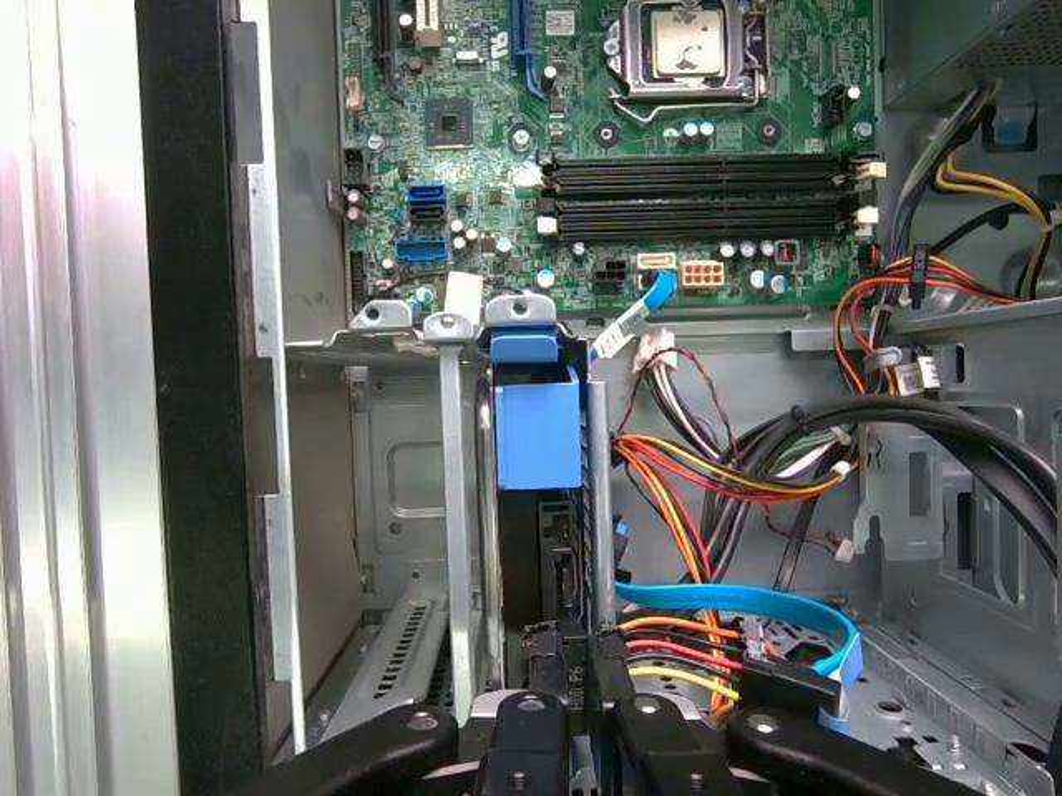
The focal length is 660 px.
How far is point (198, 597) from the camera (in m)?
0.15
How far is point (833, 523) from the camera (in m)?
0.33
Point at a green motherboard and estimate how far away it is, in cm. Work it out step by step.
Position in the image: (477, 95)
Endpoints: (345, 156), (858, 156)
Span in the image = 858 - 345 = 513 px
True span ≈ 23.3 cm
Distance from the camera = focal length * true span / span in the image = 660 * 23.3 / 513 = 30.0 cm
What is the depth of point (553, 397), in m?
0.17
